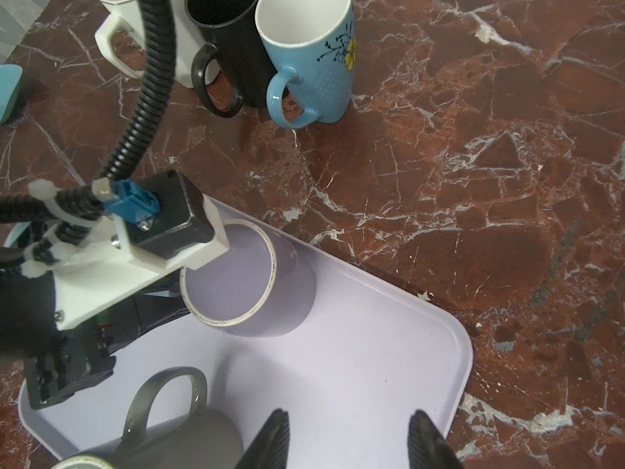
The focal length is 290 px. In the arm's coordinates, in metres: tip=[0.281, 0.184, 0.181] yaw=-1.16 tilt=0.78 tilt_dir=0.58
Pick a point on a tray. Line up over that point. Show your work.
Tray: at (376, 356)
Going straight down, the gripper lands at: (373, 379)
Gap right in the picture ~ 0.003 m
Gap up in the picture ~ 0.018 m
Picture right, in the arm's axes = (cos(yaw), sin(yaw)) = (cos(-1.16), sin(-1.16)) = (0.399, -0.917)
Picture up, in the arm's axes = (-sin(yaw), cos(yaw)) = (0.917, 0.399)
Move = gap right * picture right + gap up * picture up = 0.003 * (0.399, -0.917) + 0.018 * (0.917, 0.399) = (0.018, 0.004) m
Goal = tip + move = (0.281, 0.184) + (0.018, 0.004) = (0.299, 0.188) m
Distance to move = sqrt(0.018**2 + 0.004**2) = 0.018 m
Lined up before the move (within 0.02 m)? 0.018 < 0.02, so yes
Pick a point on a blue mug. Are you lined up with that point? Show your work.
Blue mug: at (305, 29)
Going straight down, the gripper lands at: (373, 379)
Gap right in the picture ~ -0.050 m
Gap up in the picture ~ 0.303 m
Picture right, in the arm's axes = (cos(yaw), sin(yaw)) = (cos(-1.16), sin(-1.16)) = (0.399, -0.917)
Picture up, in the arm's axes = (-sin(yaw), cos(yaw)) = (0.917, 0.399)
Move = gap right * picture right + gap up * picture up = -0.050 * (0.399, -0.917) + 0.303 * (0.917, 0.399) = (0.258, 0.167) m
Goal = tip + move = (0.281, 0.184) + (0.258, 0.167) = (0.539, 0.351) m
Distance to move = sqrt(0.258**2 + 0.167**2) = 0.307 m
Lined up (within 0.02 m)? 0.307 >= 0.02, so no
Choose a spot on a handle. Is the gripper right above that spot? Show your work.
Handle: at (288, 75)
Going straight down, the gripper lands at: (373, 379)
Gap right in the picture ~ -0.060 m
Gap up in the picture ~ 0.236 m
Picture right, in the arm's axes = (cos(yaw), sin(yaw)) = (cos(-1.16), sin(-1.16)) = (0.399, -0.917)
Picture up, in the arm's axes = (-sin(yaw), cos(yaw)) = (0.917, 0.399)
Move = gap right * picture right + gap up * picture up = -0.060 * (0.399, -0.917) + 0.236 * (0.917, 0.399) = (0.192, 0.149) m
Goal = tip + move = (0.281, 0.184) + (0.192, 0.149) = (0.473, 0.333) m
Distance to move = sqrt(0.192**2 + 0.149**2) = 0.243 m
Lined up (within 0.02 m)? 0.243 >= 0.02, so no
